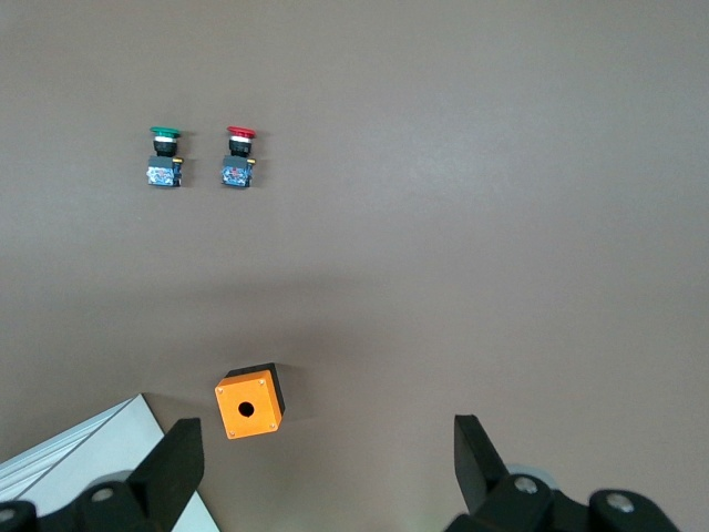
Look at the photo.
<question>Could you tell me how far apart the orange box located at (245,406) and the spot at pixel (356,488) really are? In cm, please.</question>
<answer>22.9</answer>
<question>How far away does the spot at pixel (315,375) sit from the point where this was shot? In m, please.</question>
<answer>0.643</answer>
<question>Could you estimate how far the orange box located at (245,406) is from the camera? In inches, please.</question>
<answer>23.4</answer>
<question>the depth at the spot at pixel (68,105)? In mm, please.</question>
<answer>593</answer>
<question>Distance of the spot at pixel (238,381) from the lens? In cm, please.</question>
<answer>59.0</answer>
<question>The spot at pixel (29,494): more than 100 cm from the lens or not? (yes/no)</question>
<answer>No.</answer>
